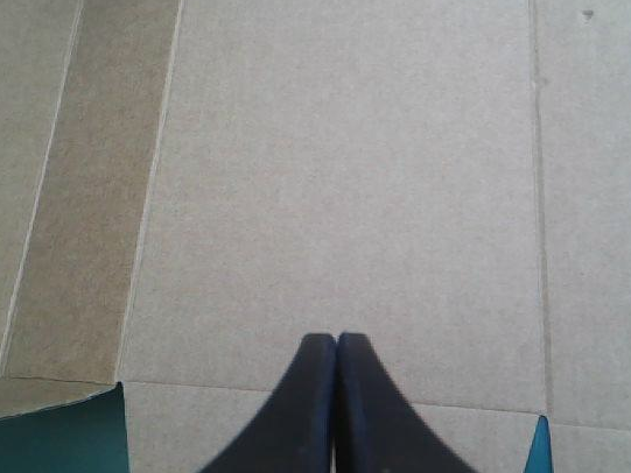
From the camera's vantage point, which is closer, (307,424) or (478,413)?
(307,424)

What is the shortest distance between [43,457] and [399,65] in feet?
0.866

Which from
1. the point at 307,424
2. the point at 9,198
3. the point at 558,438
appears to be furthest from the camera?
the point at 9,198

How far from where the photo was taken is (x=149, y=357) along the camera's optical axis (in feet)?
0.954

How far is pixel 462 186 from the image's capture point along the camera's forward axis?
26.6 cm

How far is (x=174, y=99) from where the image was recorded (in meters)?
0.335

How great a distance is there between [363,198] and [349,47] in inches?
3.48

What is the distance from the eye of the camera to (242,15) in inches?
13.30

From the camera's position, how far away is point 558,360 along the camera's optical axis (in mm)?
234

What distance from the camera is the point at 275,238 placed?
289mm

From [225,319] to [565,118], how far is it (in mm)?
185

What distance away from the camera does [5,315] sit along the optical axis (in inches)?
12.87

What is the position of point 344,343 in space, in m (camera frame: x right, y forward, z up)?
(0.006, 0.113, -0.021)

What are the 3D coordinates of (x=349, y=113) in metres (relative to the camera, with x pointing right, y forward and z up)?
(0.018, 0.297, 0.064)

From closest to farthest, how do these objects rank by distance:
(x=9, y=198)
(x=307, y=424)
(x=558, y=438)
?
(x=307, y=424) → (x=558, y=438) → (x=9, y=198)

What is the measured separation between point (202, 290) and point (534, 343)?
158mm

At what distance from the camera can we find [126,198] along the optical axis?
324mm

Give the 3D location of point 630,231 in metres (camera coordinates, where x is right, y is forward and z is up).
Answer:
(0.131, 0.239, 0.002)

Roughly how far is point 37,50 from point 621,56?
344 mm

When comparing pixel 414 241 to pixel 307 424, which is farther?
pixel 414 241

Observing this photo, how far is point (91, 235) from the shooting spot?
32.4 centimetres

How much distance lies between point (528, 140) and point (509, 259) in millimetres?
57
